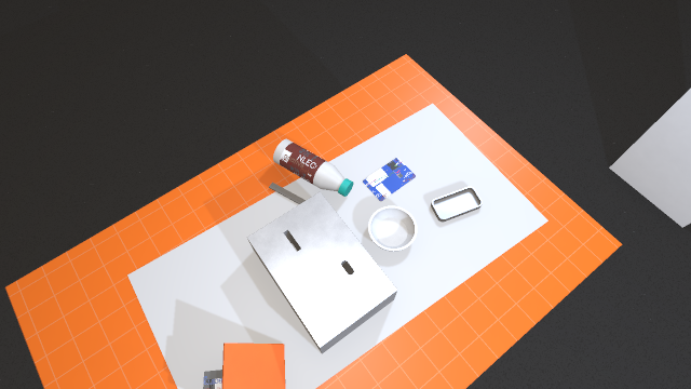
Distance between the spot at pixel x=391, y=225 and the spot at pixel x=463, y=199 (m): 0.141 metres
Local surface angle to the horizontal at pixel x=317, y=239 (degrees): 0°
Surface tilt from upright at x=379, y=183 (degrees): 90°
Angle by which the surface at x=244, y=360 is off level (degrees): 36°
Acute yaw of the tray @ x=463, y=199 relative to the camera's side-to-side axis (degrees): 22°
